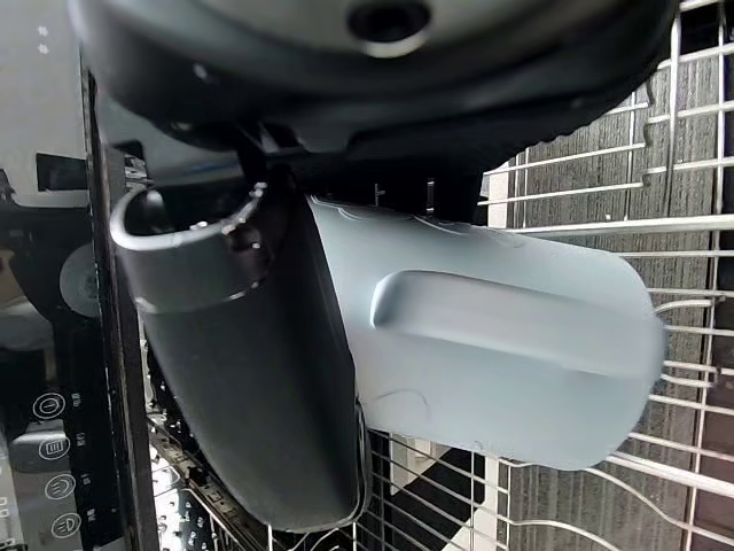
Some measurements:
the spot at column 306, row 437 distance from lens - 7.7 centimeters
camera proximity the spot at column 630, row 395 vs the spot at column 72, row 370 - the spot at column 630, row 395
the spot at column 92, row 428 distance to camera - 21.2 centimeters
